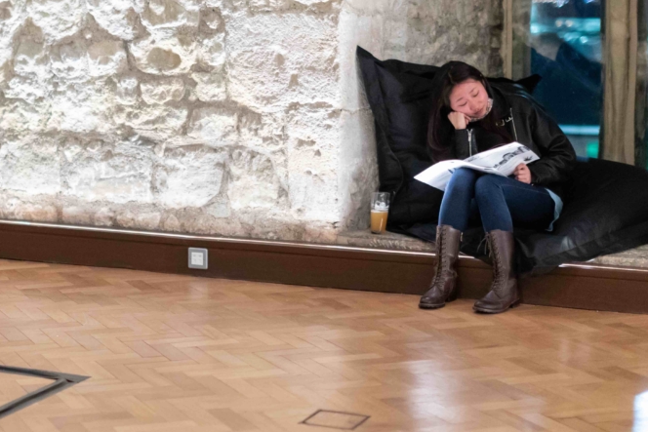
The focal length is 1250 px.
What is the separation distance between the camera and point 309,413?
3.47 meters

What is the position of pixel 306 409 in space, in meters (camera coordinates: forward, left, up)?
(3.52, 0.05, -0.54)

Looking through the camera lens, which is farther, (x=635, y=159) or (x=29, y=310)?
(x=635, y=159)

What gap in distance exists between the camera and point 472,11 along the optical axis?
6403mm

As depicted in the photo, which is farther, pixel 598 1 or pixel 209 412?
pixel 598 1

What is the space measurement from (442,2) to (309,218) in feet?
4.72

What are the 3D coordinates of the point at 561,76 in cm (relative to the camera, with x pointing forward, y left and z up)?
(656, -123, 72)

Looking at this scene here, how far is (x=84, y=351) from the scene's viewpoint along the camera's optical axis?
13.6ft

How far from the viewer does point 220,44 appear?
17.9 feet

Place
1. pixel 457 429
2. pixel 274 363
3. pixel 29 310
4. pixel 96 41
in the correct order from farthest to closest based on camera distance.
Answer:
pixel 96 41
pixel 29 310
pixel 274 363
pixel 457 429

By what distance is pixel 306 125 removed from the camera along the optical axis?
536 cm

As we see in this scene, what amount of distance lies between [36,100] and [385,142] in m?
1.67

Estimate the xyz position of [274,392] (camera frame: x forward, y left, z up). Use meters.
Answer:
(3.69, 0.15, -0.52)

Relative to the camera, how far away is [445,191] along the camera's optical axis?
4.95 meters

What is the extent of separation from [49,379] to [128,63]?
2.21m

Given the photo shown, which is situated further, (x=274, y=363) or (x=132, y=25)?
(x=132, y=25)

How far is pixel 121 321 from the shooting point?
4.62 metres

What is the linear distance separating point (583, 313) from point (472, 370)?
1015mm

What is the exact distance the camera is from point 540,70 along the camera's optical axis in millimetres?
6611

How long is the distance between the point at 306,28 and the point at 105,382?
2.10m

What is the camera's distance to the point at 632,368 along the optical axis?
405 centimetres

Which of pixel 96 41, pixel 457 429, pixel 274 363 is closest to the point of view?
pixel 457 429

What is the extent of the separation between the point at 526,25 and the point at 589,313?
2201 mm
